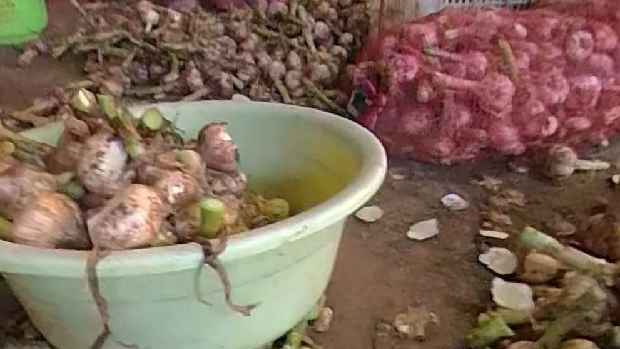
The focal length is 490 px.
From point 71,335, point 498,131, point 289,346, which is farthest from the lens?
point 498,131

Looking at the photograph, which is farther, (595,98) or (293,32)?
(293,32)

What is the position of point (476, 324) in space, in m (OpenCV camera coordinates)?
(0.191, 0.172, 0.566)

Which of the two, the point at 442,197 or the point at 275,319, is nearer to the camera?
the point at 275,319

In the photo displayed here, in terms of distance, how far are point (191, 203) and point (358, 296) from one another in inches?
11.38

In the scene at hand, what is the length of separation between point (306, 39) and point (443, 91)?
0.715m

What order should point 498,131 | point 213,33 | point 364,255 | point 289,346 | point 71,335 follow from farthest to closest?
point 213,33
point 498,131
point 364,255
point 289,346
point 71,335

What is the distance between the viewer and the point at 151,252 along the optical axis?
1.135 ft

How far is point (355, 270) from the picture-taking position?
2.197 feet

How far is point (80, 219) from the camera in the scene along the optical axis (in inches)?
16.28

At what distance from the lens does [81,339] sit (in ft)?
1.503

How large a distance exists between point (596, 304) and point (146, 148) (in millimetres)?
436

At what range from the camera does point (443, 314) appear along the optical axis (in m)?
0.596

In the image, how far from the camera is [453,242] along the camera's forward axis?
28.11 inches

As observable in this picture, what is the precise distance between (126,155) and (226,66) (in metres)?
0.860

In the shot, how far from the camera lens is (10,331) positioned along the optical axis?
51.0cm

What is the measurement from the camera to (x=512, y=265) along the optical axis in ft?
2.134

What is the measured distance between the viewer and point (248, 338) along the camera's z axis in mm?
455

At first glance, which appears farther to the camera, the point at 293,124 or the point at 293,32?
the point at 293,32

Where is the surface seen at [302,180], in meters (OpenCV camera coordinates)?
(-0.011, 0.008, 0.698)

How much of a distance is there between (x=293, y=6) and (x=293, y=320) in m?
1.152

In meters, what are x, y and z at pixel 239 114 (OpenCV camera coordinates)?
(-0.104, -0.089, 0.728)
